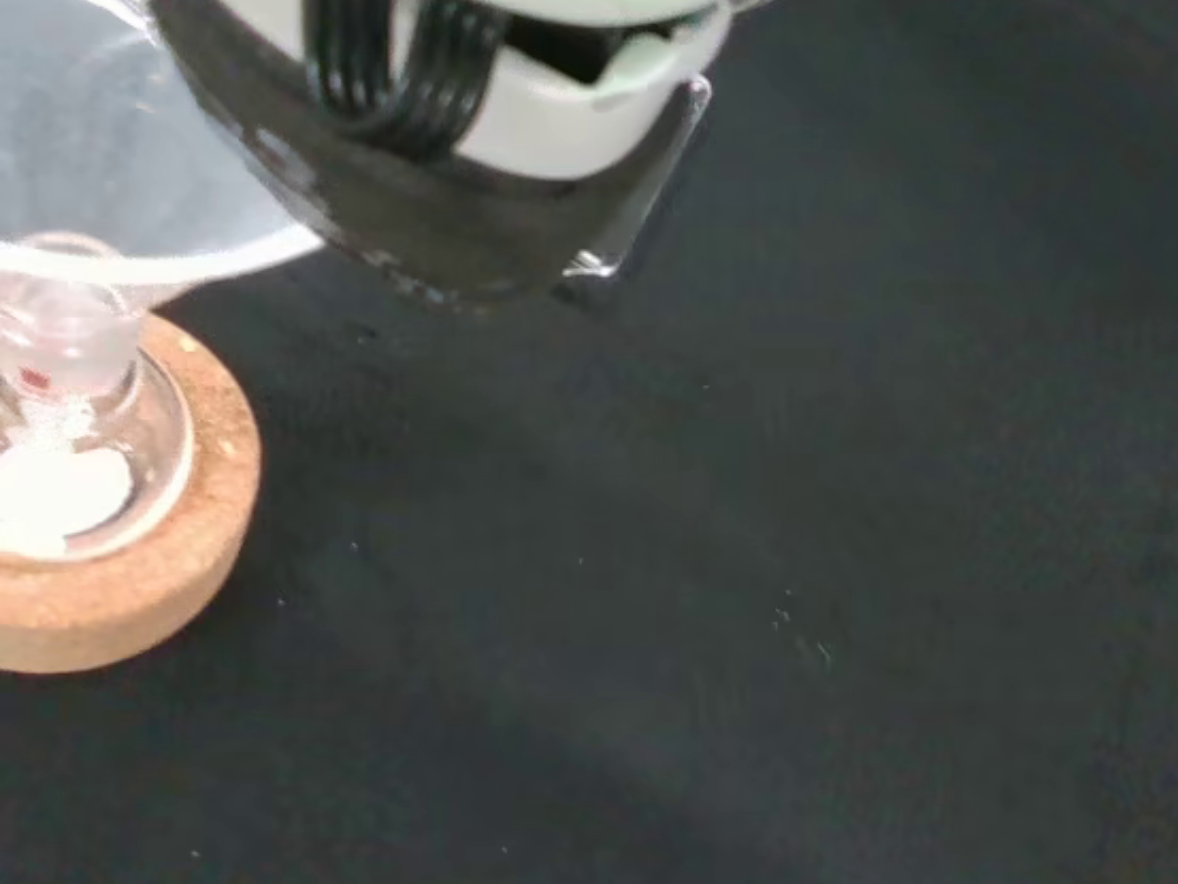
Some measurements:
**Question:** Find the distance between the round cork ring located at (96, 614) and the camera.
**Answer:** 0.268 m

